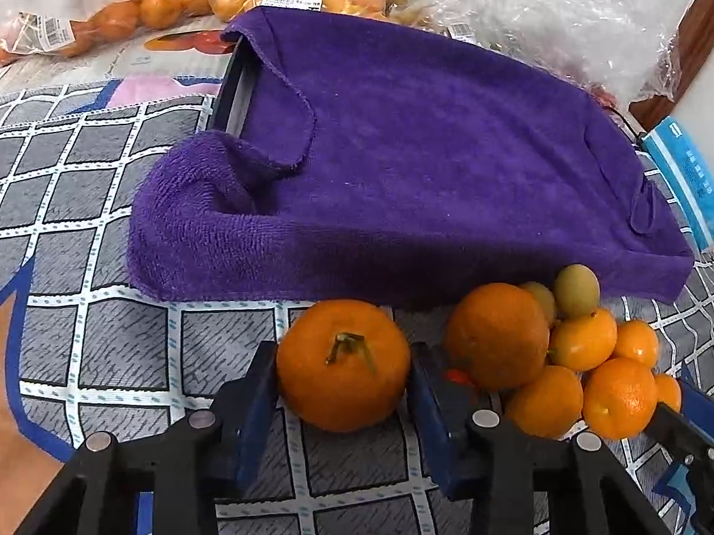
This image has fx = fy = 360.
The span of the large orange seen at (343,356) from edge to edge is 3.8 cm.
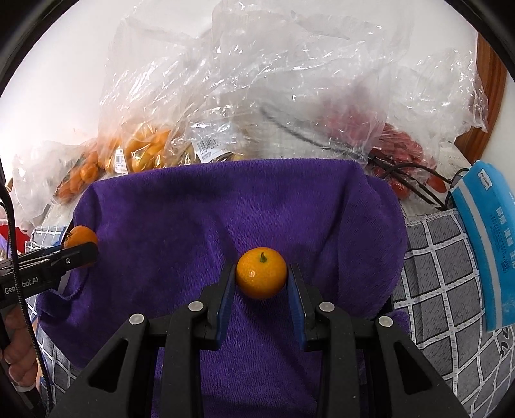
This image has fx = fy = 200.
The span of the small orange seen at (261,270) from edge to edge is 2.9 cm.
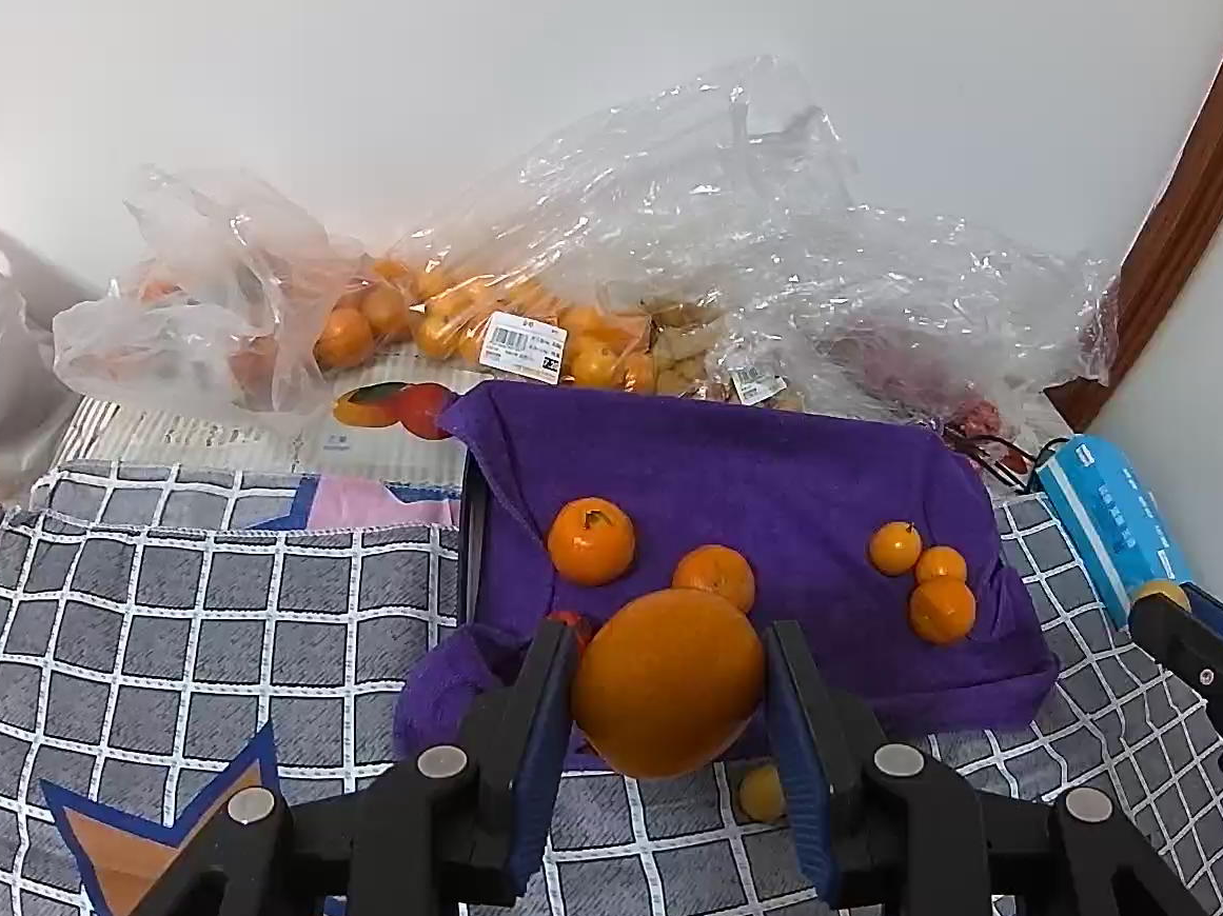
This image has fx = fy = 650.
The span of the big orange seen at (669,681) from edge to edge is 3.4 cm.
